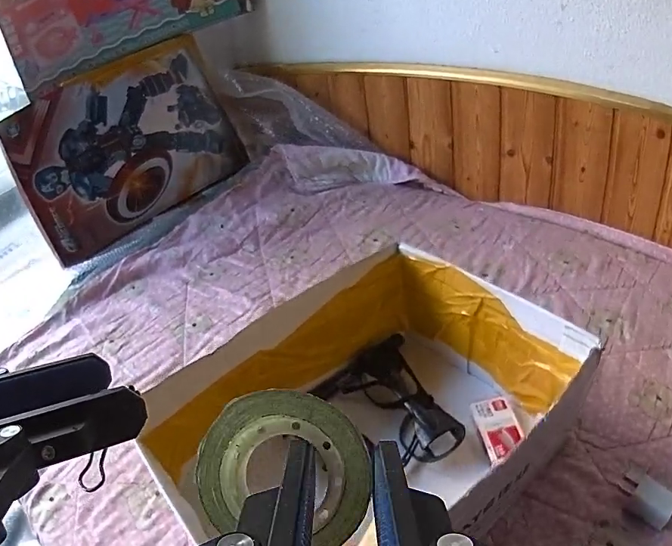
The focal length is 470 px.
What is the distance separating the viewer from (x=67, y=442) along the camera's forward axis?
118 mm

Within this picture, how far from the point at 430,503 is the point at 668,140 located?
0.67 meters

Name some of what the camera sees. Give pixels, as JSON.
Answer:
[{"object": "green tape roll", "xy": [267, 461]}]

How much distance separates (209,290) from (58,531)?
400 millimetres

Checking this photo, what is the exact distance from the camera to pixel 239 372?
15.48 inches

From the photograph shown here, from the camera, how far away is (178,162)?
89.6 centimetres

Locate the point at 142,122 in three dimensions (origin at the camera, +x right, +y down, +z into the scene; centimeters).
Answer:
(-38.0, -30.9, 83.9)

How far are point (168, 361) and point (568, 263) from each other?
0.56 m

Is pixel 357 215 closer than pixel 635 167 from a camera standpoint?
No

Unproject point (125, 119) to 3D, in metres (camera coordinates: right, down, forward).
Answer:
(-0.410, -0.314, 0.819)

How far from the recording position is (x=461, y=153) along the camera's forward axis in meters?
0.79

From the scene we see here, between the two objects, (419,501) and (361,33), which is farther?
(361,33)

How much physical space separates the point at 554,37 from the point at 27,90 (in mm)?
950

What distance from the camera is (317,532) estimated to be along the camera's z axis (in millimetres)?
117

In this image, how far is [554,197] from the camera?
700 millimetres

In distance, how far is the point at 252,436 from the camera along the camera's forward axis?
11.6 cm

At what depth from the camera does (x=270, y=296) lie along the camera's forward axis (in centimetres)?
62.9

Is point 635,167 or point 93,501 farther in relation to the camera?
point 635,167
